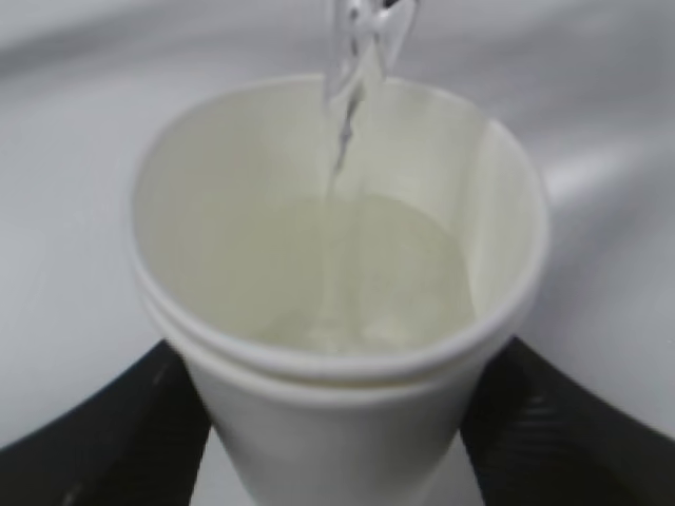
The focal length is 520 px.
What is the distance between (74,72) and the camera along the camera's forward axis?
1.159 feet

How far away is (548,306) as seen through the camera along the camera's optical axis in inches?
7.62

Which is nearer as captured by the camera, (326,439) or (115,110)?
(326,439)

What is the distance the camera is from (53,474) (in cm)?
6.1

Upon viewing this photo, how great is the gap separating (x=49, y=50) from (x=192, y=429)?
373 mm

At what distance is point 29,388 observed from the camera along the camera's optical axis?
0.652ft

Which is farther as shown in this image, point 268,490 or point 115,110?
point 115,110

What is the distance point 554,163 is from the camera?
0.242 meters

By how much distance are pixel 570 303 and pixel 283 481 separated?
139mm

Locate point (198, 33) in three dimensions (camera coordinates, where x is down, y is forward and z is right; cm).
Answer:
(-14.3, 37.1, -10.1)

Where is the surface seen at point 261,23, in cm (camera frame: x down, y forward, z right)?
(-15.0, 37.1, -5.6)

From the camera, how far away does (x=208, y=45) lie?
35.8cm

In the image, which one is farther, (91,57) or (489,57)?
(91,57)

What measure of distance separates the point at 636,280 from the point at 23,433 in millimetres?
231

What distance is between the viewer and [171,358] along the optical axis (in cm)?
9.3

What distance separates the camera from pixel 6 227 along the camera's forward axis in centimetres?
26.0

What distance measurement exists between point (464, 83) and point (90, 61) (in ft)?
0.833

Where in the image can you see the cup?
[338, 362]
